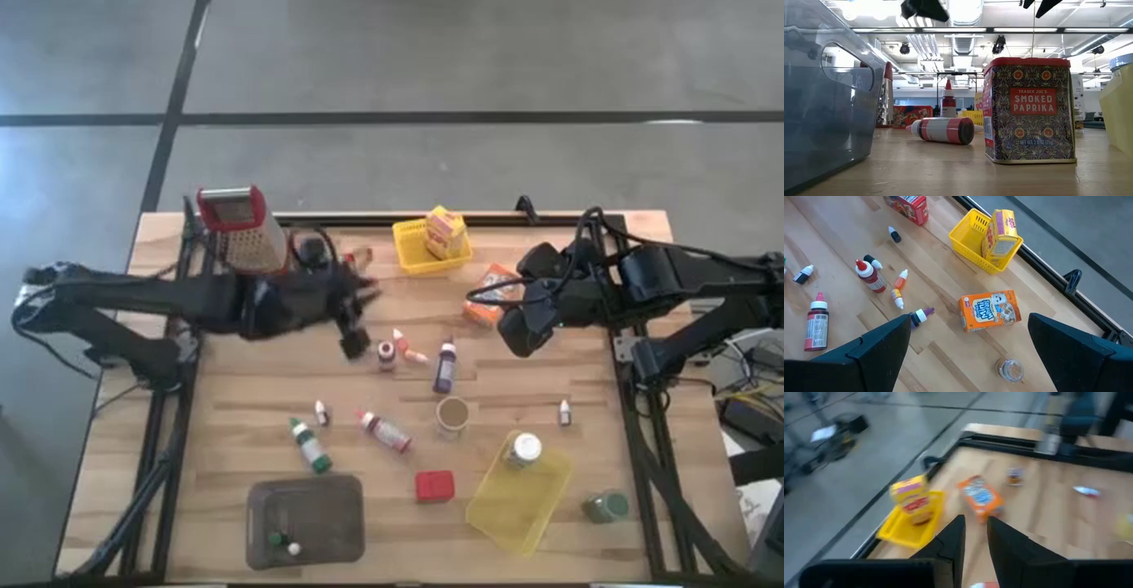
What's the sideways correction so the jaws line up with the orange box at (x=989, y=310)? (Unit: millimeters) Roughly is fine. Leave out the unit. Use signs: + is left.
-57

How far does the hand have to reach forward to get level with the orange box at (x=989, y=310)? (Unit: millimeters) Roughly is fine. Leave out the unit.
245

